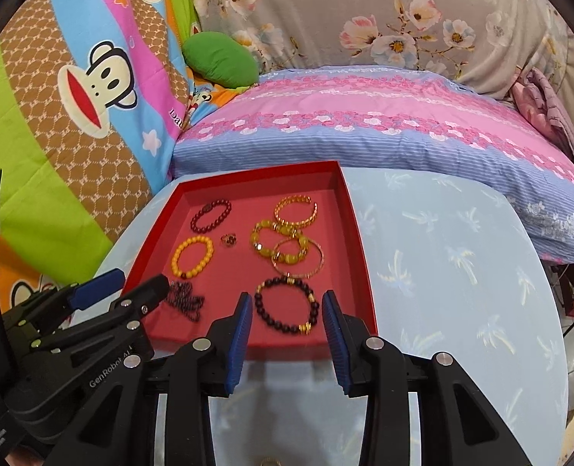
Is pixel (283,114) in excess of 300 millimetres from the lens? Yes.
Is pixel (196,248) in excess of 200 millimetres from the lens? Yes.
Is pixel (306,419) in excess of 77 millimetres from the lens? Yes.
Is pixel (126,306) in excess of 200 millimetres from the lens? No.
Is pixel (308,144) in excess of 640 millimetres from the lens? No.
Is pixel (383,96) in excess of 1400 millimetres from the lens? No.
